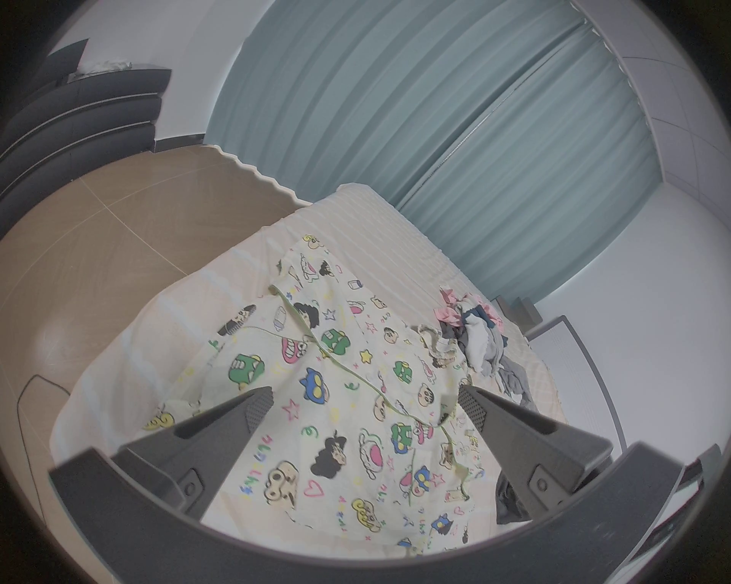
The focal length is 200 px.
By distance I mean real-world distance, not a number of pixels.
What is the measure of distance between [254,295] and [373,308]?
0.240 m

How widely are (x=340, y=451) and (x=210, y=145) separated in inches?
82.03

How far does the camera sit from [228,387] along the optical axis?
162 mm

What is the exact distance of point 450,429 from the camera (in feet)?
1.025

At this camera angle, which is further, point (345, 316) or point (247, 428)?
point (345, 316)

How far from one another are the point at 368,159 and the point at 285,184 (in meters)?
0.665

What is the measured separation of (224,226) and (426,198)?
1247mm

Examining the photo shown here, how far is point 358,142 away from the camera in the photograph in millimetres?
1094

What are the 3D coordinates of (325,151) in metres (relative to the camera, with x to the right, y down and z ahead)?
(-0.265, -0.957, 1.160)

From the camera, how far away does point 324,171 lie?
1.253 m

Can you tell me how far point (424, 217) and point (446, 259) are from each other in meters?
0.387

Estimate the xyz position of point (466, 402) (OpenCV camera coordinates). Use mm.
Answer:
(51, 55, 84)

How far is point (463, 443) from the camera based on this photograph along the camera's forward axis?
0.337 metres

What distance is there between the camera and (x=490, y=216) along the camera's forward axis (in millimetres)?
1249

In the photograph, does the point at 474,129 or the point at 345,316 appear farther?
the point at 474,129

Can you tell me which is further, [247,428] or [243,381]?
[243,381]

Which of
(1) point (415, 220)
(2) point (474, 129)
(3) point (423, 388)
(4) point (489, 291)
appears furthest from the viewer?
(4) point (489, 291)

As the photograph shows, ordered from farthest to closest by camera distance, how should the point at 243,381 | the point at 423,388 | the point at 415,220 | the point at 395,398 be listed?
the point at 415,220 → the point at 423,388 → the point at 395,398 → the point at 243,381

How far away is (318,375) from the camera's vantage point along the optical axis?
240mm

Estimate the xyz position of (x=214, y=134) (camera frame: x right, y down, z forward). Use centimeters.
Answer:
(-119.5, -124.9, 105.8)

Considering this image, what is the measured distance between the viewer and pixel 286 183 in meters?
1.342

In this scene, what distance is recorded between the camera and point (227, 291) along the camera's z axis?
252mm

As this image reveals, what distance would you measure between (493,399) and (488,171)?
1.519 m
